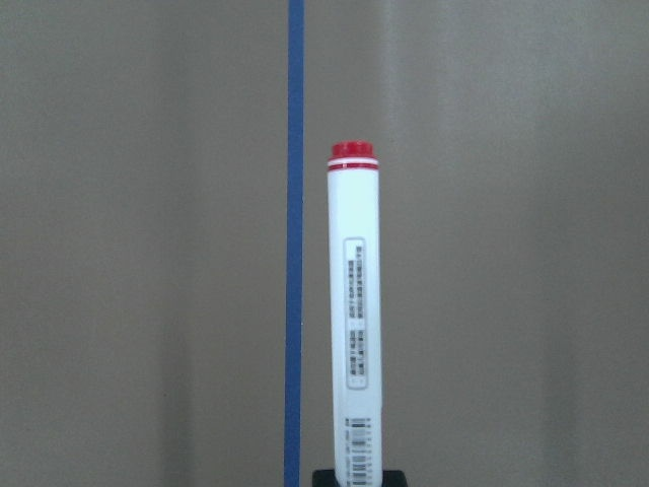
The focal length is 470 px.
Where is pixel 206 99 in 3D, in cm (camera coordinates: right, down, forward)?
(-7.5, -9.3, 30.0)

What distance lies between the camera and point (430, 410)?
306mm

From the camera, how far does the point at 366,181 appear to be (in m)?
0.130

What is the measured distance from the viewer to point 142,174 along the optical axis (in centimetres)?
29.8

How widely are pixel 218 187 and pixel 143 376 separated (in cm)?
12.8

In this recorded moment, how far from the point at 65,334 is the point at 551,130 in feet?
1.113

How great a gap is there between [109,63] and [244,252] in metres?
0.148

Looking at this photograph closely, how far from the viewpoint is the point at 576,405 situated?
30.8 cm

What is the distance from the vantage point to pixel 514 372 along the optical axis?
307mm

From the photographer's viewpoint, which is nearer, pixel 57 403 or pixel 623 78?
pixel 57 403

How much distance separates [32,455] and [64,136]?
0.201 m

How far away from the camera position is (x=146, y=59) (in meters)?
0.299

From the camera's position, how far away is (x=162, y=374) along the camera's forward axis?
0.296m

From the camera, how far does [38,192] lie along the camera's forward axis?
0.969ft

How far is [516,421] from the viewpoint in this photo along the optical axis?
0.307 m

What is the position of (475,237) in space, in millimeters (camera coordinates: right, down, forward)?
(98, -5, 307)

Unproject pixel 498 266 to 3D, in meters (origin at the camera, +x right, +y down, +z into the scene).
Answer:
(0.114, 0.014, 0.308)

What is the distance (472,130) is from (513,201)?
0.054 meters

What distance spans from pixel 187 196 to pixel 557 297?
24.9 cm
